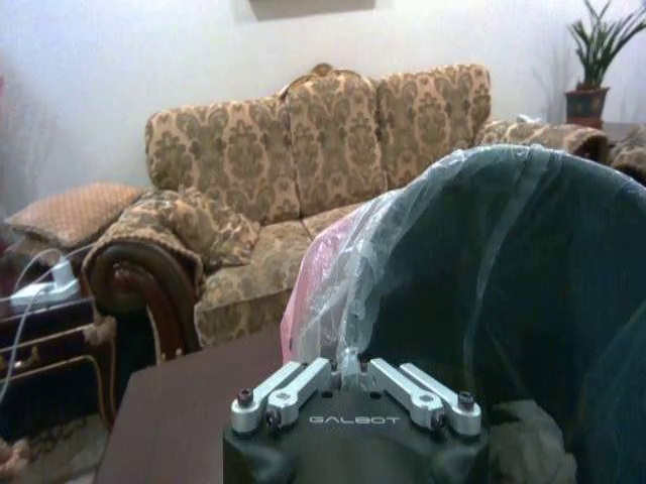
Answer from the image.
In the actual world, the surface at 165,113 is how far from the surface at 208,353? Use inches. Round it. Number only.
46
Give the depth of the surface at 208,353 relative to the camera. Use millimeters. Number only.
823
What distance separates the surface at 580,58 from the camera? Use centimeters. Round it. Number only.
231
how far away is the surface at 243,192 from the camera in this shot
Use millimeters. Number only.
1729
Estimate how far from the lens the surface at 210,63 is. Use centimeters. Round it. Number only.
189
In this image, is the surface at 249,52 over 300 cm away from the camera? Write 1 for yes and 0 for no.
0
